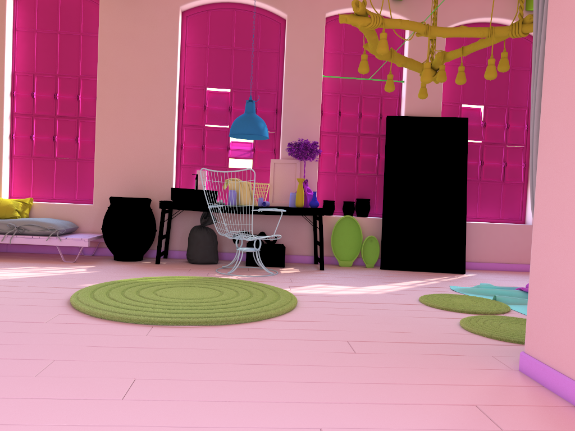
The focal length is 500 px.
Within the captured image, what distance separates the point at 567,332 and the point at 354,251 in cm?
474

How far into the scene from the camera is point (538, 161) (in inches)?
108

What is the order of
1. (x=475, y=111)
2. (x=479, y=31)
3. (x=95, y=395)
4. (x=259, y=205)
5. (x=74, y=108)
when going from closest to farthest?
1. (x=95, y=395)
2. (x=479, y=31)
3. (x=259, y=205)
4. (x=74, y=108)
5. (x=475, y=111)

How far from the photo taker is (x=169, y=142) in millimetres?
7007

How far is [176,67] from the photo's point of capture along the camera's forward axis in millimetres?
6967

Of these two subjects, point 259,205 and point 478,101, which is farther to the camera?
point 478,101

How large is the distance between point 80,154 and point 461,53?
5.24m

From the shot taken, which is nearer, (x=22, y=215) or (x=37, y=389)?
(x=37, y=389)

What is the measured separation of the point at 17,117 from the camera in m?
7.05

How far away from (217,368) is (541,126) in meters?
2.19

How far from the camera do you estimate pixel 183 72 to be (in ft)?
23.5

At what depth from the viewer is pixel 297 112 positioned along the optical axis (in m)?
7.12

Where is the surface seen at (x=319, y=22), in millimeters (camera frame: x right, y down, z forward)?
(452, -2836, 7089)

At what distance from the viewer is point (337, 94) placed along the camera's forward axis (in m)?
7.36

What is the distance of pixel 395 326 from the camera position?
3.70 m

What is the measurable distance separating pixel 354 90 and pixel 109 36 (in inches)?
139

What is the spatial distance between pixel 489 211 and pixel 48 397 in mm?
6927

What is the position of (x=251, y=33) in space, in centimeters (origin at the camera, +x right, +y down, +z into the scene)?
(-52, -273, 724)

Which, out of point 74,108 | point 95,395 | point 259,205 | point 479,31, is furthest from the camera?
point 74,108

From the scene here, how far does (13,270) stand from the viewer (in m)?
5.38

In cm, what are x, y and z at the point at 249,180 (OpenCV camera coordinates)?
(-56, -60, 734)

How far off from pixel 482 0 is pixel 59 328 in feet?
23.2

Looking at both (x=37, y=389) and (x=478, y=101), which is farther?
(x=478, y=101)
